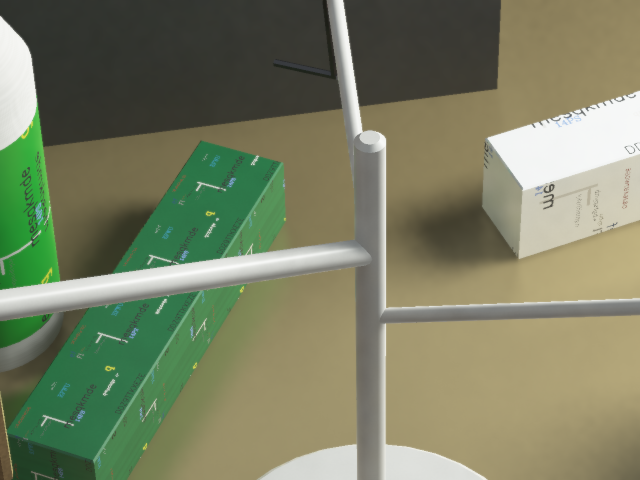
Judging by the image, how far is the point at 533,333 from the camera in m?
1.098

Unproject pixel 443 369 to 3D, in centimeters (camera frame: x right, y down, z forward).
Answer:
(5.4, 5.7, 108.4)

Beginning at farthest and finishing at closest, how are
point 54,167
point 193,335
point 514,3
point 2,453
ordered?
point 514,3 > point 54,167 > point 193,335 > point 2,453

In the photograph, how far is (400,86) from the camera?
3.952ft

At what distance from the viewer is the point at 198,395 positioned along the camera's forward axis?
107.5 cm

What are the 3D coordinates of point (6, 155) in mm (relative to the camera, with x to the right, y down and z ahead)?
(-128, -34, 1008)

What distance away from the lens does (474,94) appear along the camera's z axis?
1214 millimetres

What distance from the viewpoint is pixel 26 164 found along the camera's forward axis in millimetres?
1022

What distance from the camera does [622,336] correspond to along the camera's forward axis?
1096 mm

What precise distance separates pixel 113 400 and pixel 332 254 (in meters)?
0.207

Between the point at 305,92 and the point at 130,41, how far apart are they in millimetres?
94

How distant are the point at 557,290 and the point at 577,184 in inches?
1.92

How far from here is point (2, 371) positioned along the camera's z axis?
108.7 cm

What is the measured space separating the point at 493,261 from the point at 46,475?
0.784 ft

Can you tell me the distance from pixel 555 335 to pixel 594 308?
0.265 m

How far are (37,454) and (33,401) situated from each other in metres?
0.024

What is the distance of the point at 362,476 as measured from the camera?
942 millimetres

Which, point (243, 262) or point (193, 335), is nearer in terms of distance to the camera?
point (243, 262)

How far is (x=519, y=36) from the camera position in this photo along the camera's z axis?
124.5 centimetres

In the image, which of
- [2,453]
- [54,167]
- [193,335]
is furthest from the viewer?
[54,167]

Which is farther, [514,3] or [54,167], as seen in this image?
[514,3]

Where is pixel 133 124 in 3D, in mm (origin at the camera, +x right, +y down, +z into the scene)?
(-90, -56, 1192)

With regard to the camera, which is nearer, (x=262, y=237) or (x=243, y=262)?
(x=243, y=262)
